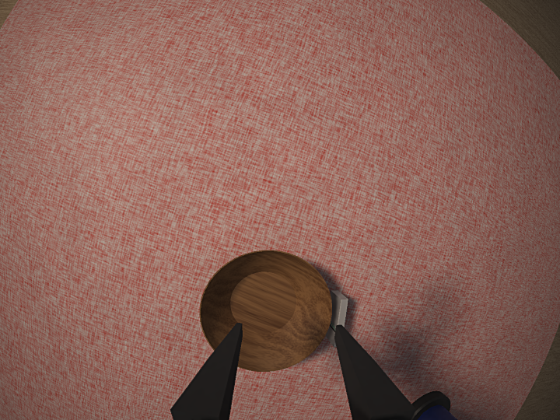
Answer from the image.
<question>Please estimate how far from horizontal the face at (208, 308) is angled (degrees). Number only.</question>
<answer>54</answer>
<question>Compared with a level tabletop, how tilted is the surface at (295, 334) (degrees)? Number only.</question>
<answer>49</answer>
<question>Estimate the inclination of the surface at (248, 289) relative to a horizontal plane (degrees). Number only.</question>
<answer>0</answer>
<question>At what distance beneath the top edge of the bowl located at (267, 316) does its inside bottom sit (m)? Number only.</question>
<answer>0.036</answer>
